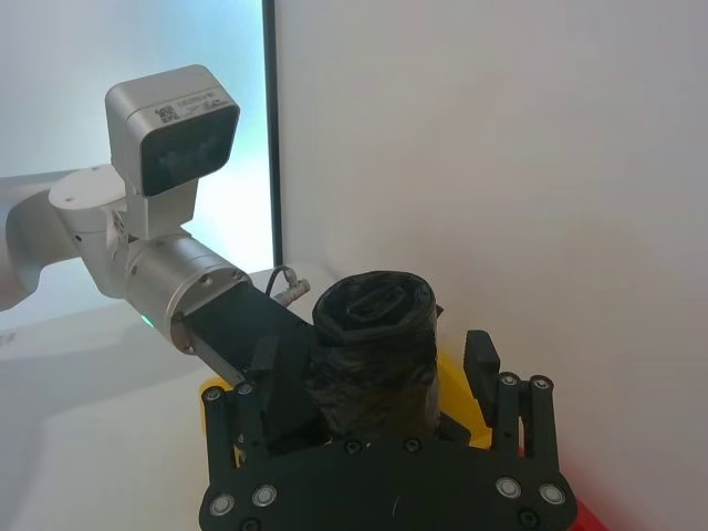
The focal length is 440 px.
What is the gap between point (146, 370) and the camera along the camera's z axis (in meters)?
0.526

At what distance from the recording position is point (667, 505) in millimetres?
301

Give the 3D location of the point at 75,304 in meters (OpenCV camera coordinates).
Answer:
(-0.422, 0.060, 0.648)

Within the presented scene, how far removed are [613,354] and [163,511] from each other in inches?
15.47

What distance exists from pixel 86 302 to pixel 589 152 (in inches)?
26.97

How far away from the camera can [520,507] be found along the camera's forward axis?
10.2cm

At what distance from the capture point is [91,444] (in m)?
0.436

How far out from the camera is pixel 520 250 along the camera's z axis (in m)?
0.372

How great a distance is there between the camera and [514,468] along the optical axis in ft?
0.365

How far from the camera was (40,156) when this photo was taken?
0.622 meters

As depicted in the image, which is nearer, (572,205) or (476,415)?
(572,205)

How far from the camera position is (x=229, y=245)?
2.770 feet

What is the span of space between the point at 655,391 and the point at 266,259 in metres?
0.726

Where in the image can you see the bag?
(376,344)

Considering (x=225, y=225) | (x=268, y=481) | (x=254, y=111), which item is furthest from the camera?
(x=225, y=225)

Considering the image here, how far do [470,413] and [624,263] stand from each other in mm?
197

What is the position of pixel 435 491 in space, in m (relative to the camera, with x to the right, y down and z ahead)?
(0.020, 0.057, 0.108)

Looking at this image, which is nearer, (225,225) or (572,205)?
(572,205)
